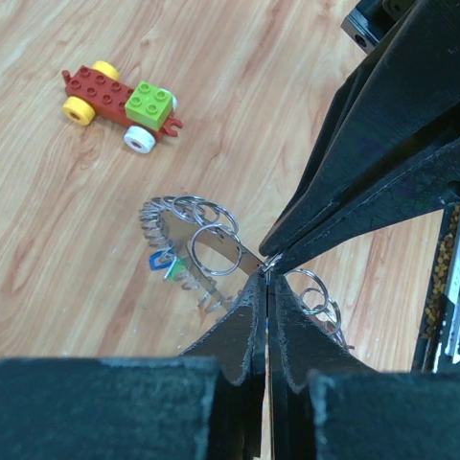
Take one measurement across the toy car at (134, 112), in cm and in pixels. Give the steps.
Real size ≈ 12.1 cm
Edges: (63, 78), (177, 133)
Apparent size = √((177 − 63)² + (133 − 78)²) = 127 px
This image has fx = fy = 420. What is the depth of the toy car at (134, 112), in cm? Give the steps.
Depth = focal length × real size ÷ apparent size = 420 × 12.1 ÷ 127 = 40.0 cm
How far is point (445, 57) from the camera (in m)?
0.086
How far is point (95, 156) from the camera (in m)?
0.397
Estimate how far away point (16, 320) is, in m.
0.341
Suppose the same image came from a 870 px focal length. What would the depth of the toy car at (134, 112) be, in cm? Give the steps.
Depth = focal length × real size ÷ apparent size = 870 × 12.1 ÷ 127 = 82.9 cm
